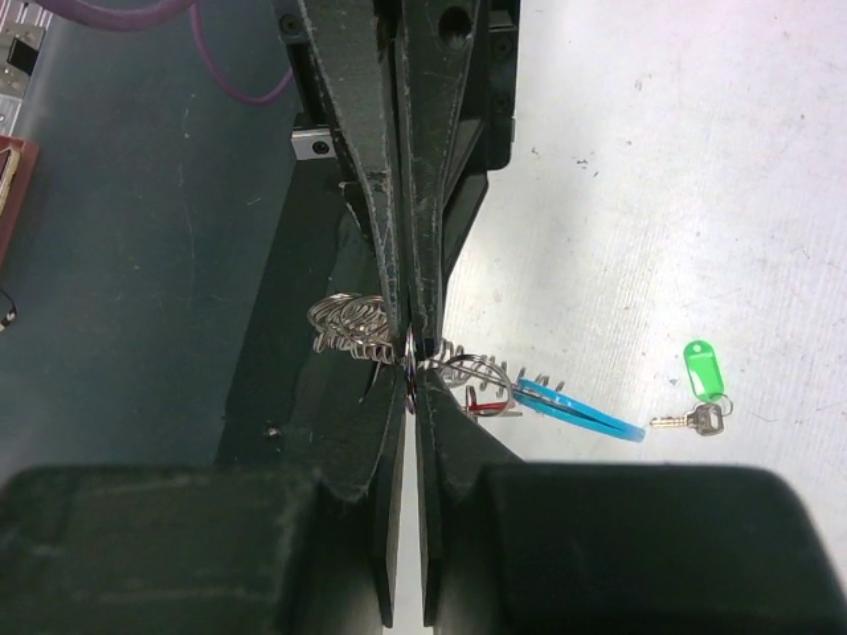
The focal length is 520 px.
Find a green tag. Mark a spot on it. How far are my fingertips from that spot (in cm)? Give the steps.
Where the fingertips would meet: pixel (410, 381), depth ≈ 14.9 cm
Green tag: pixel (702, 363), depth ≈ 41.2 cm
Ahead = object depth - fingertip depth = 41.2 - 14.9 = 26.3 cm
Right of the fingertips ≈ 22.7 cm
Down from the fingertips ≈ 1.9 cm
Straight-line distance = √(ahead² + right² + down²) = √(26.3² + 22.7² + 1.9²) = 34.8 cm
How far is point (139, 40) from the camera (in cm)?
58.4
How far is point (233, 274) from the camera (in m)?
0.518
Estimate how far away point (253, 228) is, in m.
0.519
